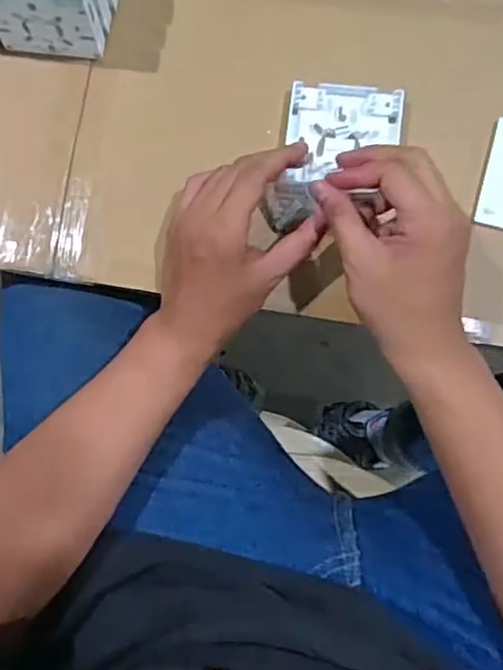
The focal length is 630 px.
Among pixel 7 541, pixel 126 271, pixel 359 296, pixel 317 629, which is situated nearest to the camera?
pixel 7 541

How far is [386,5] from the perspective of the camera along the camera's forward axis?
0.52 m

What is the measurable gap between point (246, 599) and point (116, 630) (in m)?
0.08

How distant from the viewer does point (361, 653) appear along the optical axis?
37.8 centimetres

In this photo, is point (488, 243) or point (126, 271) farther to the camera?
point (488, 243)

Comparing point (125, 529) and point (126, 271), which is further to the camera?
point (126, 271)

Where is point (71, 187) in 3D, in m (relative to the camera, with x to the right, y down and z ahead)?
(-0.153, -0.125, 0.509)

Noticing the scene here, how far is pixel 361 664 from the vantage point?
372 millimetres

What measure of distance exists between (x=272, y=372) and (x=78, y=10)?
958mm

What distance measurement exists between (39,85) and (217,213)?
225 millimetres

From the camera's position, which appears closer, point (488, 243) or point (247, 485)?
point (247, 485)

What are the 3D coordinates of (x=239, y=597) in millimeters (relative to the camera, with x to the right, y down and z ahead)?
(-9, 155, 381)

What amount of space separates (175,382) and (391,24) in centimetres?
33.7

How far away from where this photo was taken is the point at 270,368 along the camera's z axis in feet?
4.38

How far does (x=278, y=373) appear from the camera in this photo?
1331 millimetres

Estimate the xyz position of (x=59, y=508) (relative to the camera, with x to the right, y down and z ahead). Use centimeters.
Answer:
(-11.8, 10.6, 37.4)

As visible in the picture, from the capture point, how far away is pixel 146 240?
0.51 m

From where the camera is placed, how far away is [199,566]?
39.4 cm

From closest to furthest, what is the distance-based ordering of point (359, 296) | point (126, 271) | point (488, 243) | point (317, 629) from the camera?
point (317, 629)
point (359, 296)
point (126, 271)
point (488, 243)

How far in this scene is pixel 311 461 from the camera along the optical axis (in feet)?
1.90

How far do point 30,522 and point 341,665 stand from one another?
19.2 cm

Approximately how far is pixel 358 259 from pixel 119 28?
29.5cm

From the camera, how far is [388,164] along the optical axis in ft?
1.39
